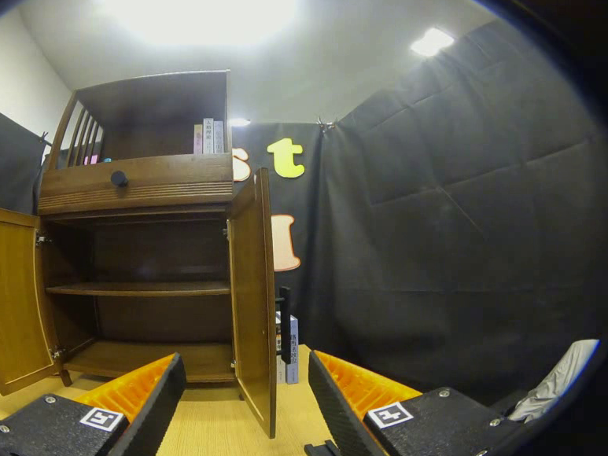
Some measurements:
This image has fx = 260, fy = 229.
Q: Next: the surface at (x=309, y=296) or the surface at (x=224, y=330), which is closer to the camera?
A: the surface at (x=224, y=330)
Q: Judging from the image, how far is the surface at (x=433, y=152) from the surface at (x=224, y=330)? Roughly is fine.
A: 94 cm
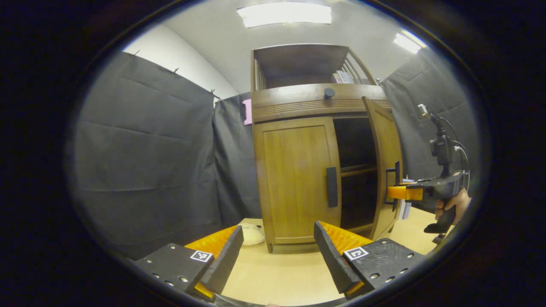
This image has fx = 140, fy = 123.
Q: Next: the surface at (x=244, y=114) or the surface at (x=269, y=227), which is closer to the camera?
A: the surface at (x=269, y=227)
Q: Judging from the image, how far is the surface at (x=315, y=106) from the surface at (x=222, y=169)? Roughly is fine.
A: 114 cm
